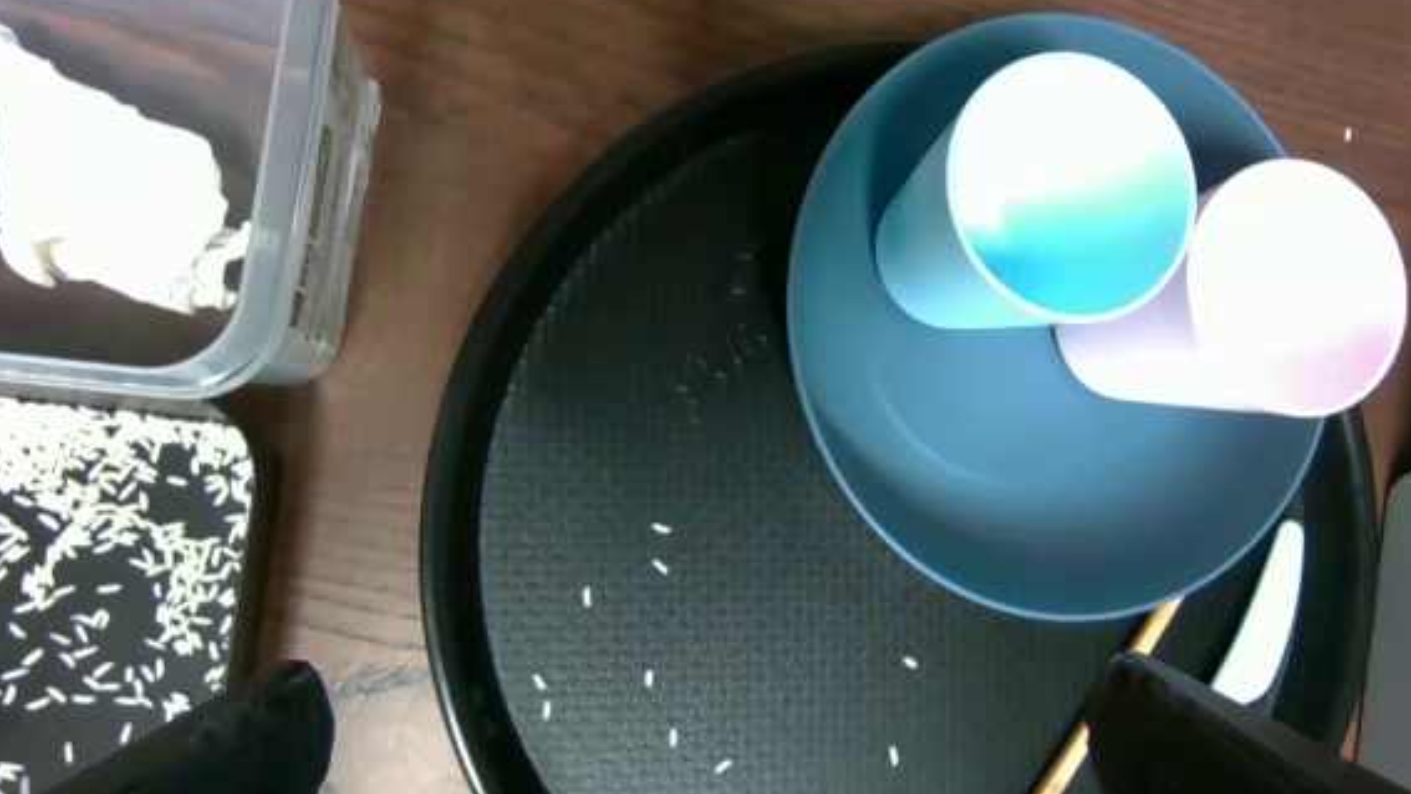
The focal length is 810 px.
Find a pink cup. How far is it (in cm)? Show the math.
Pixel: (1267, 334)
Edges: (1190, 251), (1335, 412)
Apparent size = sqrt((1335 - 1190)^2 + (412 - 251)^2) = 217 px
Physical size: about 6.4 cm
Distance from the camera = focal length * physical size / apparent size = 810 * 6.4 / 217 = 23.9 cm
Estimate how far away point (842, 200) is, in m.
0.275
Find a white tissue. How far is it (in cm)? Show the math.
Pixel: (105, 202)
Edges: (38, 282), (135, 111)
Apparent size = sqrt((135 - 38)^2 + (282 - 111)^2) = 197 px
Physical size: about 5.9 cm
Distance from the camera = focal length * physical size / apparent size = 810 * 5.9 / 197 = 24.3 cm
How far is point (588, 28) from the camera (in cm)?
29.2
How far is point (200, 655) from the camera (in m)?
0.253
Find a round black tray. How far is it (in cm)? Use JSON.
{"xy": [620, 424], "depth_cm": 28.4}
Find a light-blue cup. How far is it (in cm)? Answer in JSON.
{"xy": [1036, 227], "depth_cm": 26.8}
